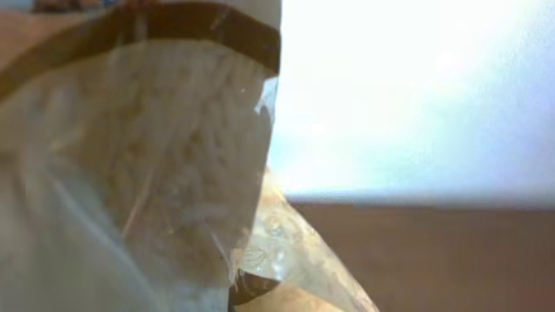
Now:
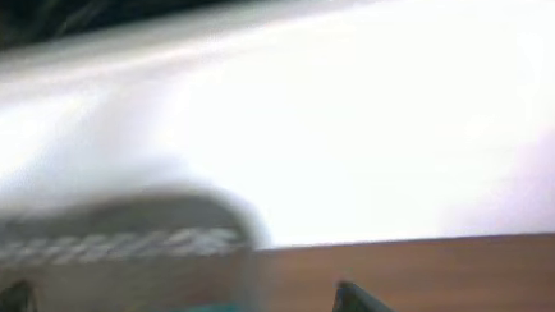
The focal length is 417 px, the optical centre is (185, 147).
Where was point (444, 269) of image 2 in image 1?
[399, 229]
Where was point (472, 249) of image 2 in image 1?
[433, 212]
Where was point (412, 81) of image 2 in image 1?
[352, 22]
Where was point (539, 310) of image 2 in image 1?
[485, 276]
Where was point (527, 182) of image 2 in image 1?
[491, 143]
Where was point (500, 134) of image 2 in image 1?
[456, 89]
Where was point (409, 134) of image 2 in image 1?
[357, 83]
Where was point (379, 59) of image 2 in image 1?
out of view
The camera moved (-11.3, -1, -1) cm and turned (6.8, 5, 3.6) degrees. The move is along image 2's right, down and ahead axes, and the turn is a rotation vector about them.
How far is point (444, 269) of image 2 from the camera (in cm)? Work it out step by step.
In image 1: (399, 229)
Lens distortion: small
Corrected for the turn = (399, 229) rotated by (-6.8, -5, -3.6) degrees = (366, 265)
Parallax in x = 366 - 444 = -78 px
Pixels from centre = 366 - 185 = 181 px
Depth = (focal length · move right - pixels from centre · move ahead) / parallax = (417 · (-11.3) - 181 · (-1)) / (-78) = (-4712.1 - (-181)) / (-78) = -4531.1 / (-78) = 58.1 cm
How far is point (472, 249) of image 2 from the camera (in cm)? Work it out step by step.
In image 1: (433, 212)
Lens distortion: small
Corrected for the turn = (433, 212) rotated by (-6.8, -5, -3.6) degrees = (396, 245)
Parallax in x = 396 - 472 = -76 px
Pixels from centre = 396 - 185 = 211 px
Depth = (focal length · move right - pixels from centre · move ahead) / parallax = (417 · (-11.3) - 211 · (-1)) / (-76) = (-4712.1 - (-211)) / (-76) = -4501.1 / (-76) = 59.2 cm
